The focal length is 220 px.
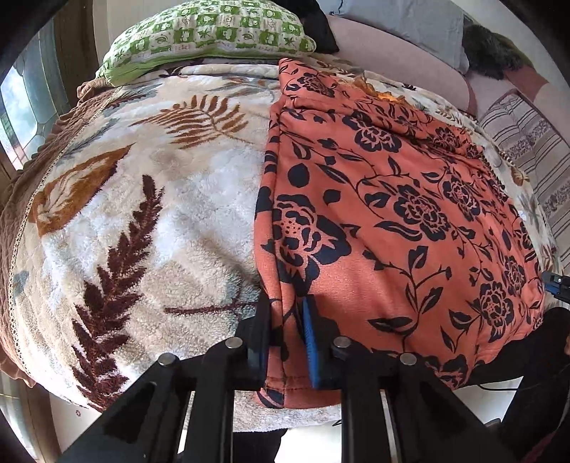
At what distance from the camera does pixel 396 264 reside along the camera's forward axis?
0.475 feet

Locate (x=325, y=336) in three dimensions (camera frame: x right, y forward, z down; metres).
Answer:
(0.017, 0.084, 0.038)

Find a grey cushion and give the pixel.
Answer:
(409, 21)

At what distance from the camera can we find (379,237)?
154 mm

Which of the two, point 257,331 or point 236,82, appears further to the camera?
point 236,82

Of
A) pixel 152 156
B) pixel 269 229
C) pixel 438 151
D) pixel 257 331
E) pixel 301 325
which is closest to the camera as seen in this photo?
pixel 257 331

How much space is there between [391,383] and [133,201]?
0.666 feet

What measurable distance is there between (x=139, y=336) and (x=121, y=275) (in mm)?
43

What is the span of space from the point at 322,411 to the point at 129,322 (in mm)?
137

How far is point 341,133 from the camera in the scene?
217 mm

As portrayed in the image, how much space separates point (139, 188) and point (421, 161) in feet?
1.01

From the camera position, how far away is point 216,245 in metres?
0.13

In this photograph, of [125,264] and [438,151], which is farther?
[438,151]

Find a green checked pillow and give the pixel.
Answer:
[206, 36]

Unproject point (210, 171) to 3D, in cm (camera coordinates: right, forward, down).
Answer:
(-6.1, 16.7, -6.1)

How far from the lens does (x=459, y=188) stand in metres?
0.22

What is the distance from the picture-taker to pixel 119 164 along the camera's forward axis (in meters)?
0.16

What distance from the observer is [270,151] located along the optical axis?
0.590 feet

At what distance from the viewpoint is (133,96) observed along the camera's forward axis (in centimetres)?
27.1
